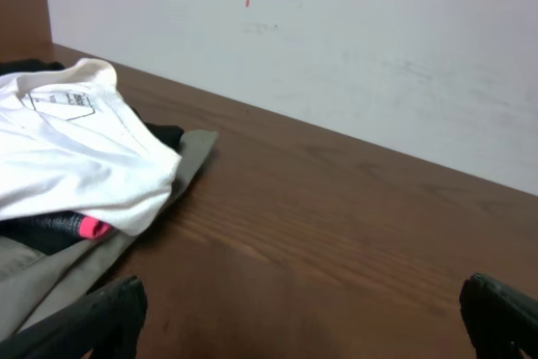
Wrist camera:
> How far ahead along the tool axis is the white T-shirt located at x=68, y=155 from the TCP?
about 15 cm
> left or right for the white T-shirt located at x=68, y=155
left
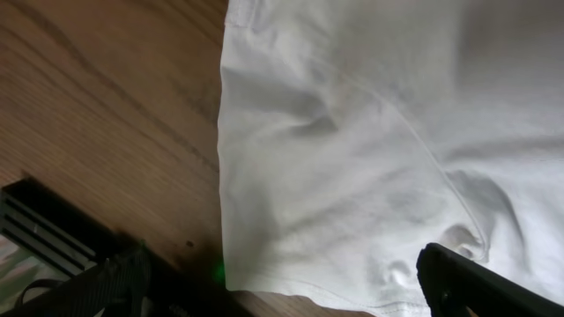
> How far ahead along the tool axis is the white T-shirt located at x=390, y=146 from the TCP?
about 9 cm
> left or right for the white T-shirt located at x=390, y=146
right
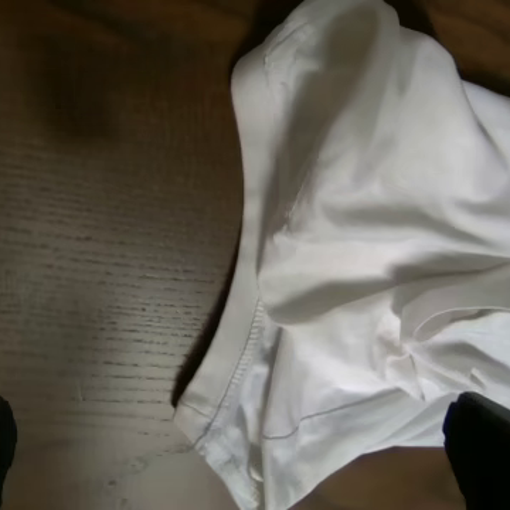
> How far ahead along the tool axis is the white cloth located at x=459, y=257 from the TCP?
about 12 cm
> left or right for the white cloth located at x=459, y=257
right
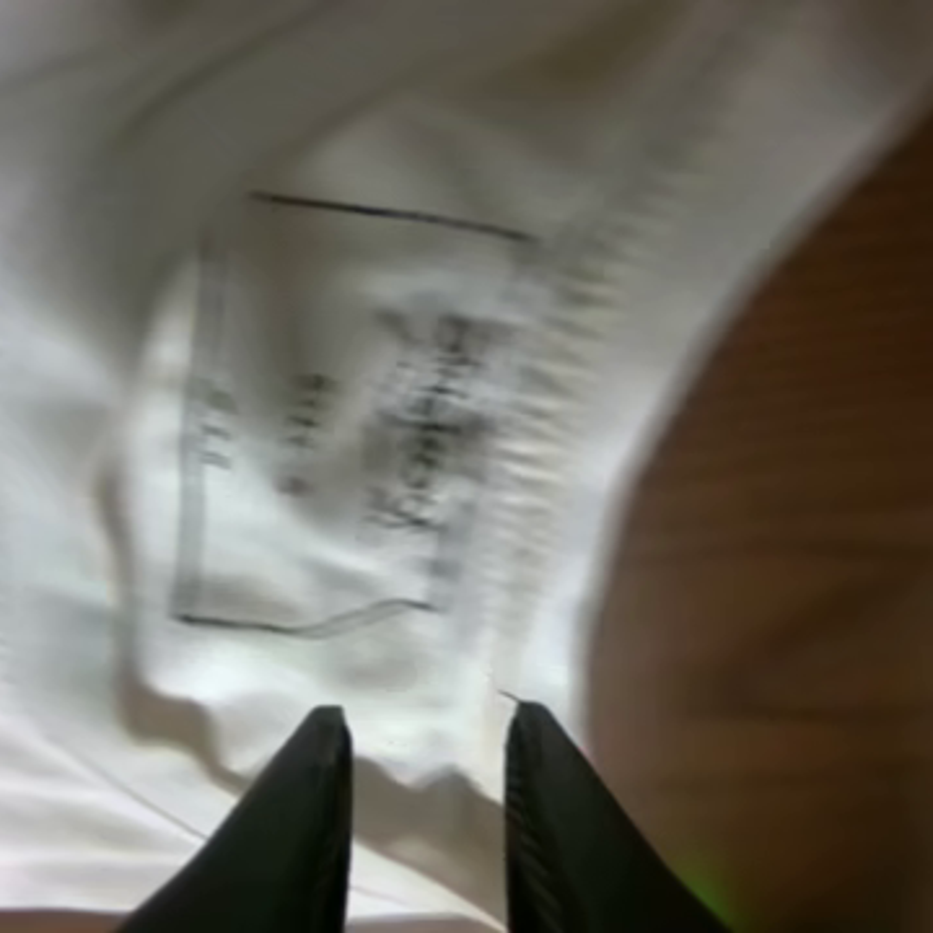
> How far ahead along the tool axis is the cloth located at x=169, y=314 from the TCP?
about 4 cm
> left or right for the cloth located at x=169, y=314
left
